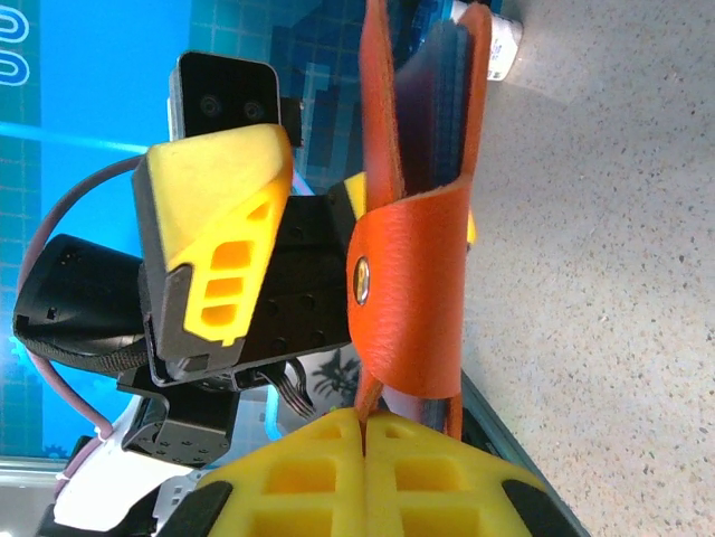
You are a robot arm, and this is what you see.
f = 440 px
Q1. Quick one: depth of the spot at 112,443?
(1) 29.1 cm
(2) 54.7 cm
A1. (1) 29.1 cm

Q2. If I'm looking through this camera, how far away is the spot at 648,421?
(1) 6.0 cm
(2) 25.7 cm
(3) 12.4 cm
A2. (2) 25.7 cm

Q3. Which is further into the scene, the spot at 112,488 or the spot at 607,517?
(1) the spot at 112,488
(2) the spot at 607,517
A3. (1) the spot at 112,488

Q4. Range to the spot at 223,482?
(1) 9.2 cm
(2) 6.4 cm
A4. (2) 6.4 cm

Q5. How far off is the spot at 671,152 from whoever took this picture?
(1) 18.6 cm
(2) 26.3 cm
A5. (2) 26.3 cm

Q6. What's the depth to the spot at 275,505?
(1) 12.4 cm
(2) 5.9 cm
A6. (2) 5.9 cm

